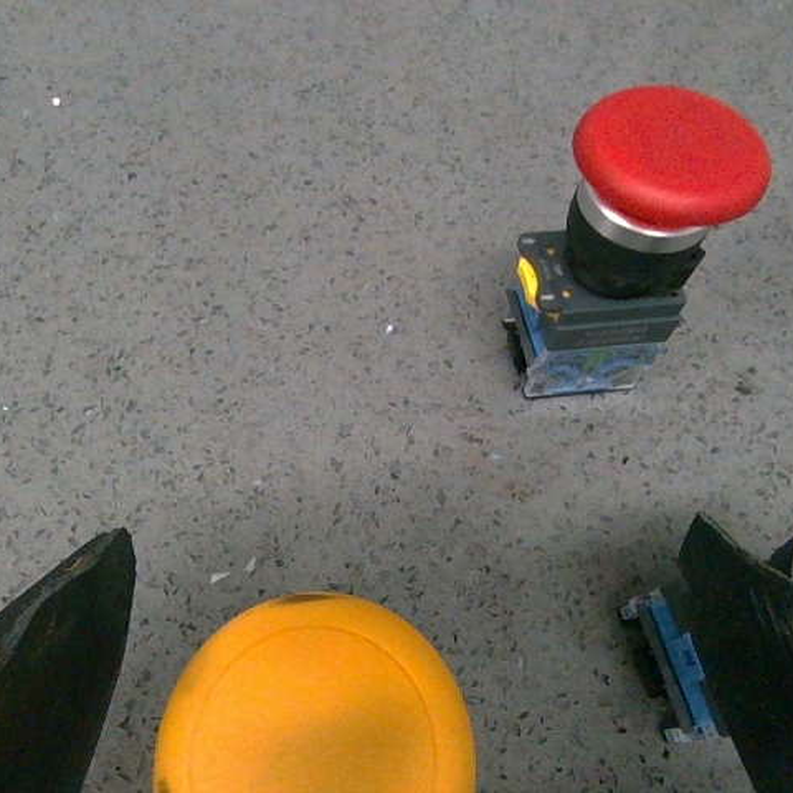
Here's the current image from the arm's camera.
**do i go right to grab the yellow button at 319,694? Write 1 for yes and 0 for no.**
0

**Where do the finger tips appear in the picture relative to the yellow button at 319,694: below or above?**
above

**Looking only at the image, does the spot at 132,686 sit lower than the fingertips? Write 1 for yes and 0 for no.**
1

